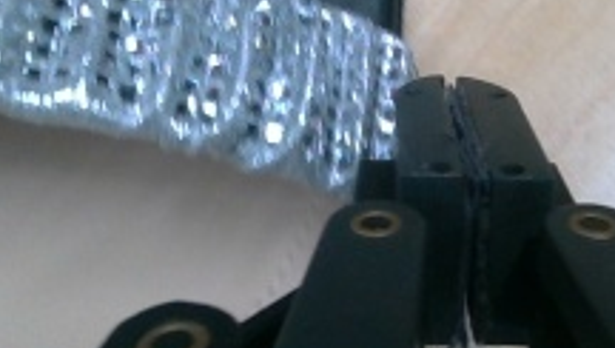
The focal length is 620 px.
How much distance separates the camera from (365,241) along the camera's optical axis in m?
0.07

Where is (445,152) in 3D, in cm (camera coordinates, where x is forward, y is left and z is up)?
(8.7, -2.0, 0.3)

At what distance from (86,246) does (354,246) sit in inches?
2.79

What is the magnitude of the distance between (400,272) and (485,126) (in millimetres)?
35

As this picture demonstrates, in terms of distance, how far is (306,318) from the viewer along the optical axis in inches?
2.50

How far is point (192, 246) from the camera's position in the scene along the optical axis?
128 millimetres

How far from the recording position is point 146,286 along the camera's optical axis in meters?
0.13

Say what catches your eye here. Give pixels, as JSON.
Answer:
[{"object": "glittering silver strap", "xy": [95, 55]}]

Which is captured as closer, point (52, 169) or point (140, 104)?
point (140, 104)

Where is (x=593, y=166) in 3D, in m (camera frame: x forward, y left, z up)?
(0.131, -0.064, 0.001)

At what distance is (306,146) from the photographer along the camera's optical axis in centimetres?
10.4

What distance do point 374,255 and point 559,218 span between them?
2.5 centimetres

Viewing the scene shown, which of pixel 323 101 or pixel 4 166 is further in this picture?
pixel 4 166

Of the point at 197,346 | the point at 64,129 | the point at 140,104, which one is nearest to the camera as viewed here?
the point at 197,346

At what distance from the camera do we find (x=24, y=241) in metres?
0.13

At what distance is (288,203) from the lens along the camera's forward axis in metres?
0.11

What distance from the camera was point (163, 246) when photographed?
0.419 feet
